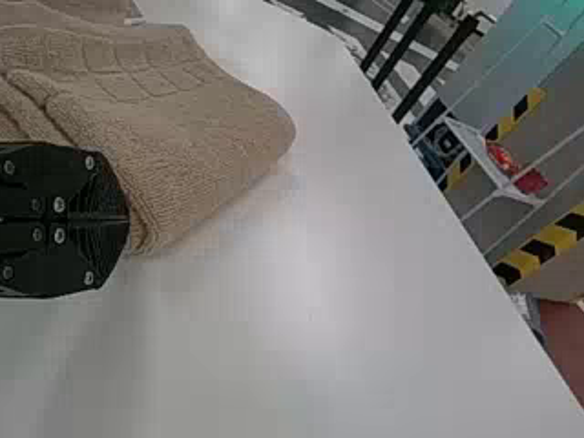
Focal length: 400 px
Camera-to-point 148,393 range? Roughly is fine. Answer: 18 cm
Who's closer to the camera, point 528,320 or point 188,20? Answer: point 188,20
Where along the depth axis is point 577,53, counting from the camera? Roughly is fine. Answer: 193 cm
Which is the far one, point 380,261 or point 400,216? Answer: point 400,216
